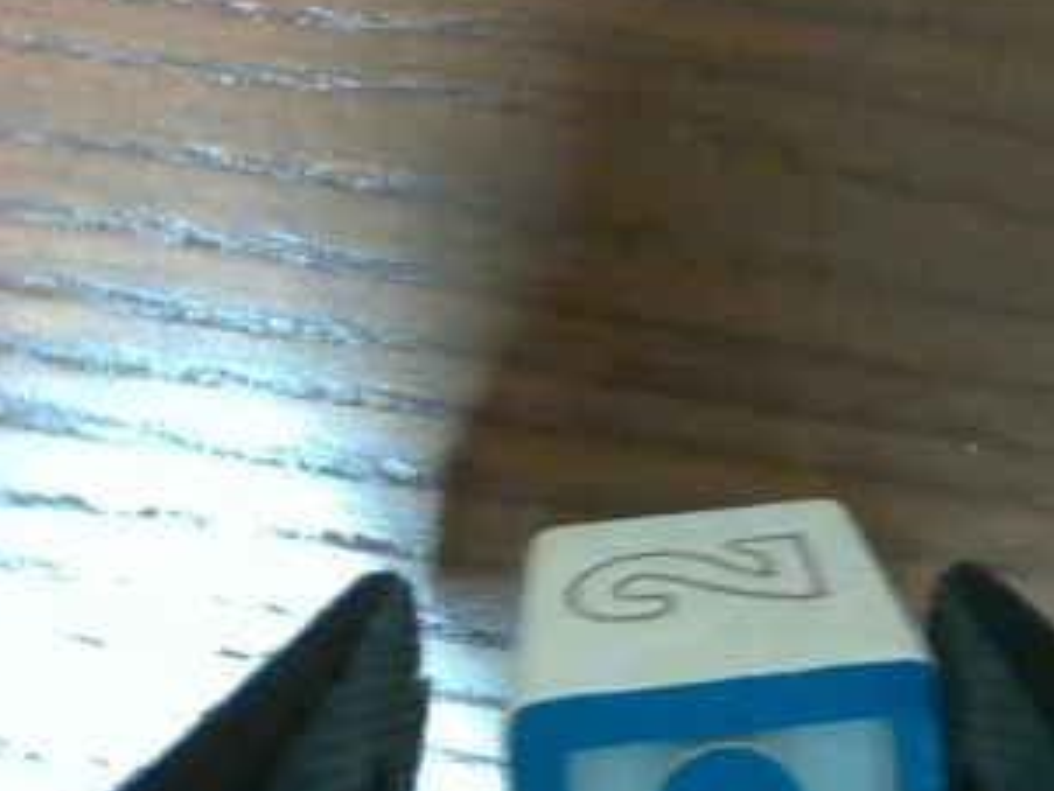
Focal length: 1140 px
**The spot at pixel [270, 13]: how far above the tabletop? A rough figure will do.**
0cm

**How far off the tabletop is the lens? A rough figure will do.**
10cm

